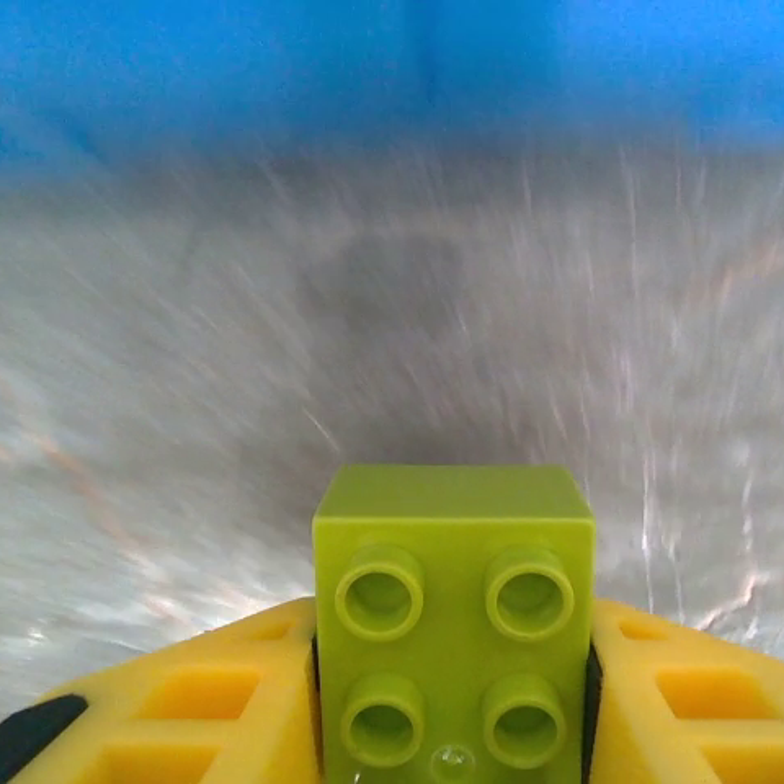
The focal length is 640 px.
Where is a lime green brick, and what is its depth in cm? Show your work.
Pixel: (454, 570)
Edge pixels: (319, 624), (590, 624)
Apparent size = 590 − 319 = 271 px
True size ≈ 3.1 cm
Distance from the camera = focal length × true size / apparent size = 640 × 3.1 / 271 = 7.3 cm
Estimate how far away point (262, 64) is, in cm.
10.8
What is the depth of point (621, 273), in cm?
11.9
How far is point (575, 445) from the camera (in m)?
0.12
